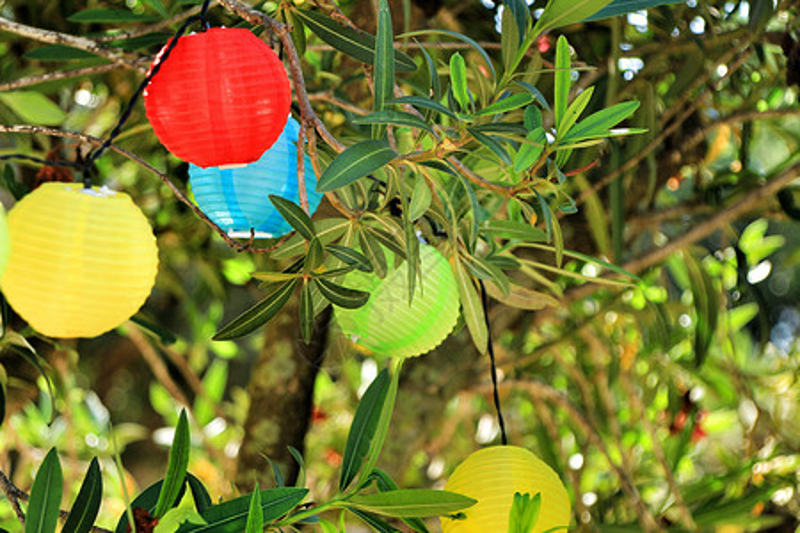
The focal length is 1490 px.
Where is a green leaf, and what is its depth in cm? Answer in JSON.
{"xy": [411, 503], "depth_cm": 84.7}
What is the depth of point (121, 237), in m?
0.799
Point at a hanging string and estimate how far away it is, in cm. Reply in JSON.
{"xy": [493, 363], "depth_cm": 96.0}
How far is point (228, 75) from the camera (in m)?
0.807
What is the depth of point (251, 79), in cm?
80.6
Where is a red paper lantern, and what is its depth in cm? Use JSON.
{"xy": [219, 98], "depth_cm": 80.8}
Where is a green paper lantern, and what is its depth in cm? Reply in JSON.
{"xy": [397, 311], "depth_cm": 90.1}
